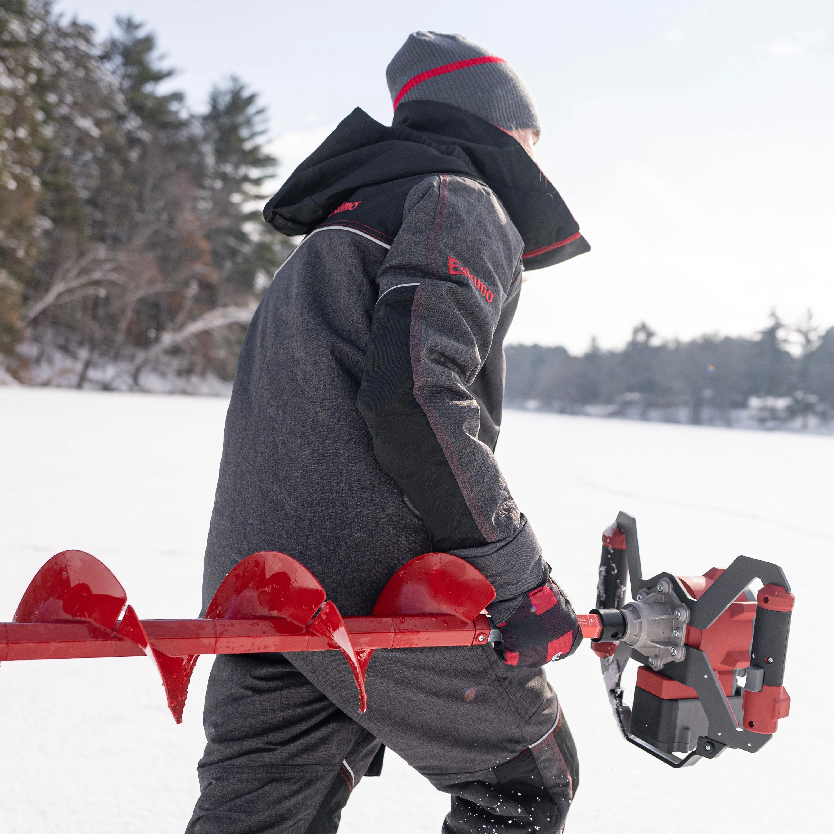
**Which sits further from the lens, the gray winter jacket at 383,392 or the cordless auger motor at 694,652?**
the cordless auger motor

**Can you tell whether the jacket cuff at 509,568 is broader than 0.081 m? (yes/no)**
yes

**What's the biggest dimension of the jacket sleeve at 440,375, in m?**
~0.56 m

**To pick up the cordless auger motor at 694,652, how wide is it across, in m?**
~0.39 m

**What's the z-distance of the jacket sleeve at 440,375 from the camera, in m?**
~1.39 m

